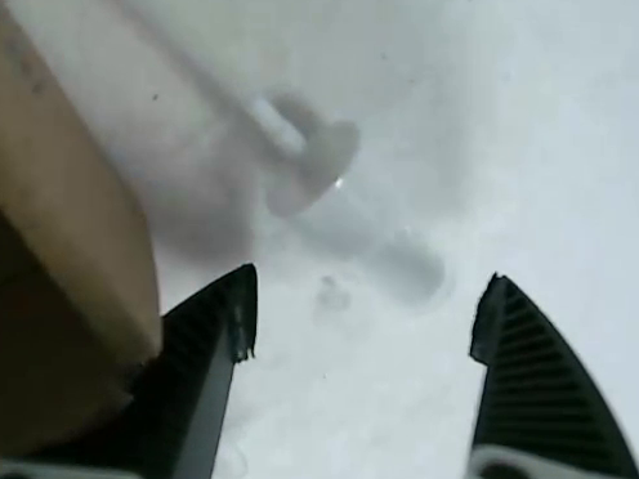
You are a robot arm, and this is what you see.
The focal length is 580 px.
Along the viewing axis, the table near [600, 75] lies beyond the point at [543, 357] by 5 cm.
